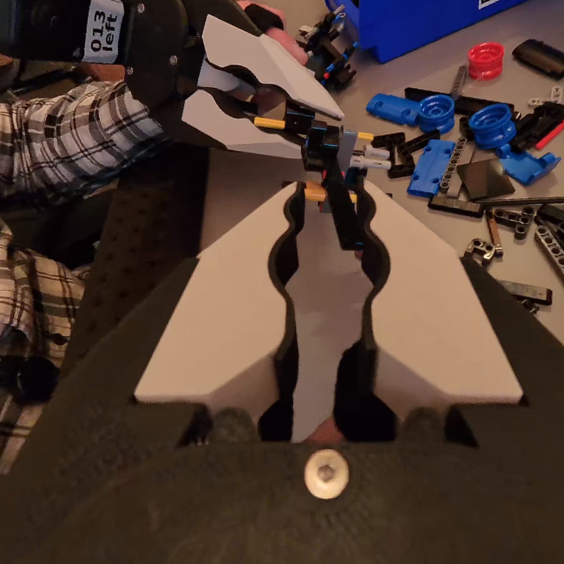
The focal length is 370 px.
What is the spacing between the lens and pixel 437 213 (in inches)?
10.11

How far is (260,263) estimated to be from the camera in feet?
0.31

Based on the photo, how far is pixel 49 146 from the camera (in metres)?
0.40

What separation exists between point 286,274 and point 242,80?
19.8 centimetres

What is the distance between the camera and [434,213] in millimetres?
257

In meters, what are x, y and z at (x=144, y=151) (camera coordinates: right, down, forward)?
(-0.140, -0.140, 0.385)

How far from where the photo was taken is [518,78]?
0.28m

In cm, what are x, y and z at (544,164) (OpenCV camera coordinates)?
(17.7, -8.0, 21.6)

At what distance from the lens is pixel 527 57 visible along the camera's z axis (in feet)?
0.91

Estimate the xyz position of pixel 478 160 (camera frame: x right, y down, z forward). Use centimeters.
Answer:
(15.7, -9.8, 26.0)

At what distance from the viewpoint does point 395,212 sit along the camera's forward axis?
0.347ft

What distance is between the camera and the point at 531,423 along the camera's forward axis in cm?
5.9

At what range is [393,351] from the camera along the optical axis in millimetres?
71
